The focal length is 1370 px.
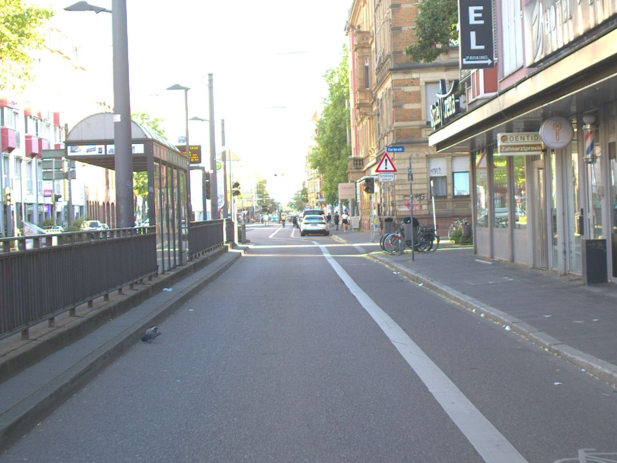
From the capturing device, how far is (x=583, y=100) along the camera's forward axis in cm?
2439

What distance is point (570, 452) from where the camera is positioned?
8.67 m

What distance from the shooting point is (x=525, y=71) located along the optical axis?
2769 cm

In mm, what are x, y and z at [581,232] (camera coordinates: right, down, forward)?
(5172, 23, 25962)

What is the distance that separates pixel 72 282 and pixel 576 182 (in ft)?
43.5

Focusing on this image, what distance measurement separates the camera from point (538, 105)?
24.3m

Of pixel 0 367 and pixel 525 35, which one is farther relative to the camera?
pixel 525 35

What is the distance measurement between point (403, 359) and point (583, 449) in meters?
5.46

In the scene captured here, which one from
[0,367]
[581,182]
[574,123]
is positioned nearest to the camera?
[0,367]

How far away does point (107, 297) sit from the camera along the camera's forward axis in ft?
57.2

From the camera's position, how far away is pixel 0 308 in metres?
11.4

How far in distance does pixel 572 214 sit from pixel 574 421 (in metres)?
16.5

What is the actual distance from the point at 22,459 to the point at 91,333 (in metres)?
6.64

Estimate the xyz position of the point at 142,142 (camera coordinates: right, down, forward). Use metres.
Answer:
(-3.06, -1.63, 25.18)

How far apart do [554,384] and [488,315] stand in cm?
797

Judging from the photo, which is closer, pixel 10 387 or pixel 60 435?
pixel 60 435

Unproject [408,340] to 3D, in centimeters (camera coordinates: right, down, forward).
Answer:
(118, 128, 1615)

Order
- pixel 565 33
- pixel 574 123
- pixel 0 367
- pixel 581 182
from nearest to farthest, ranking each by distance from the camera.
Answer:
pixel 0 367 → pixel 565 33 → pixel 574 123 → pixel 581 182

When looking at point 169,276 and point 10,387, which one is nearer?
point 10,387

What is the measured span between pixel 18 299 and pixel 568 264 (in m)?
15.8

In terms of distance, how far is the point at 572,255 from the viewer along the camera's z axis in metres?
26.1

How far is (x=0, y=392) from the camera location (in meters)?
10.6

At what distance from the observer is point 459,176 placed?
68065mm
